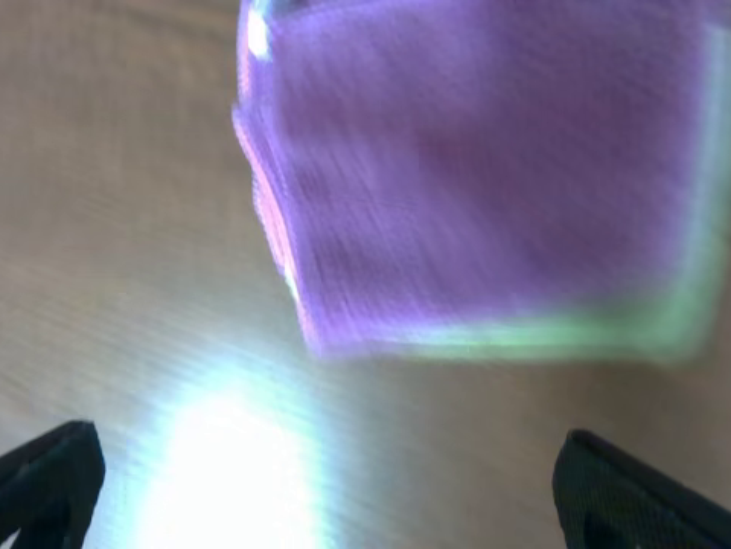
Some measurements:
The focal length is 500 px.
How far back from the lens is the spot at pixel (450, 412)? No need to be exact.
9in
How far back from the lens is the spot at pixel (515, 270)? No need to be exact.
8in
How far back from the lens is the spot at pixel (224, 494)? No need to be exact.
9in
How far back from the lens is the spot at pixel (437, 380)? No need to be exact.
9in
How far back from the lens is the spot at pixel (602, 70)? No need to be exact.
9in
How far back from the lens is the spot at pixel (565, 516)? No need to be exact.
4in
